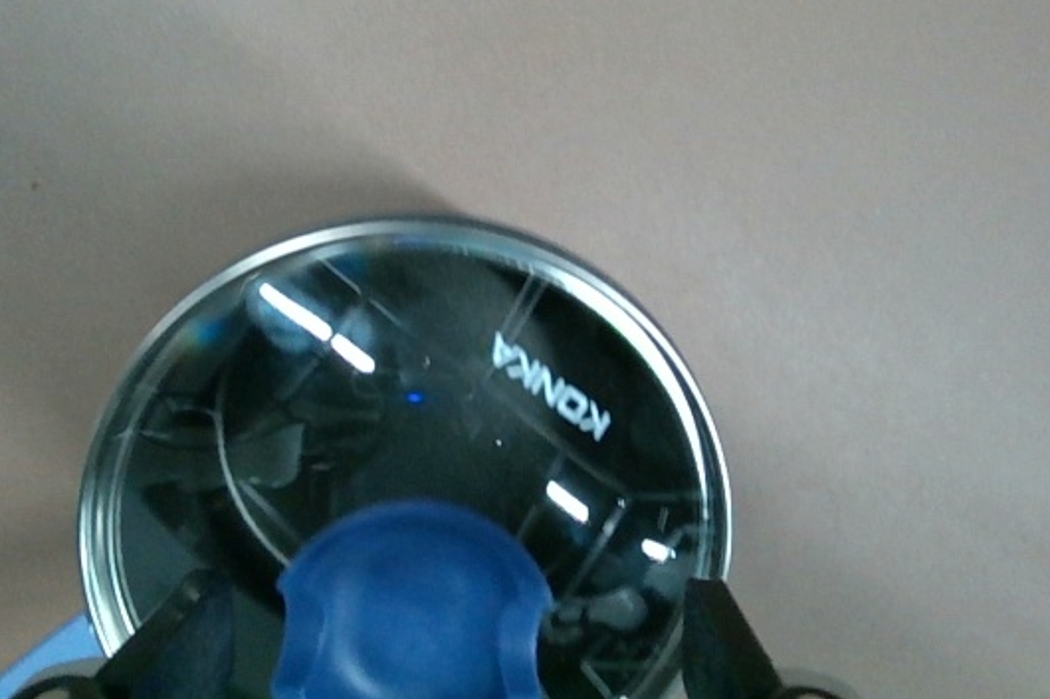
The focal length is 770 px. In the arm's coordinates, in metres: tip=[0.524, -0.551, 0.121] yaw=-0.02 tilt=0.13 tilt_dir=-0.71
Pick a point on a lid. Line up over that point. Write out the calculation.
Lid: at (371, 363)
Going straight down, the gripper lands at: (459, 621)
Gap right in the image ≈ -0.023 m
Gap up in the image ≈ 0.041 m
Image right, in the arm's axes = (cos(yaw), sin(yaw)) = (cos(-0.02), sin(-0.02)) = (1.000, -0.020)
Image up, in the arm's axes = (-sin(yaw), cos(yaw)) = (0.020, 1.000)
Move = gap right × image right + gap up × image up = -0.023 × (1.000, -0.020) + 0.041 × (0.020, 1.000) = (-0.022, 0.041) m
Target = tip + move = (0.524, -0.551) + (-0.022, 0.041) = (0.502, -0.510) m
Length of the move = √((-0.022)² + 0.041²) = 0.047 m
Lined up to begin with (within 0.02 m)? 0.047 ≥ 0.02, so no
